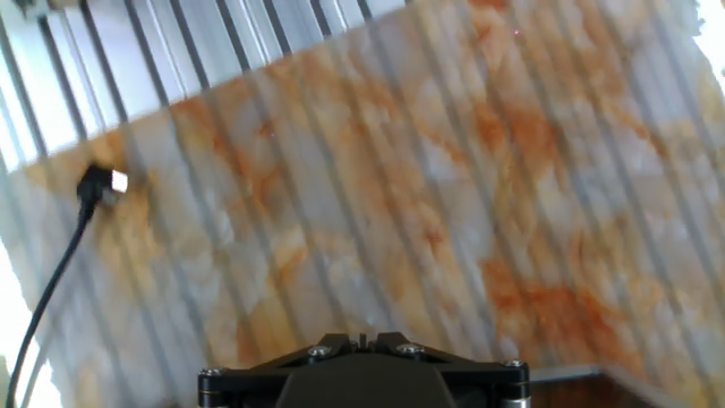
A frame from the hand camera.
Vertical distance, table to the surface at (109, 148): 0.0 centimeters.
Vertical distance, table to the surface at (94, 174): 2.7 centimeters.
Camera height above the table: 46.4 centimeters.
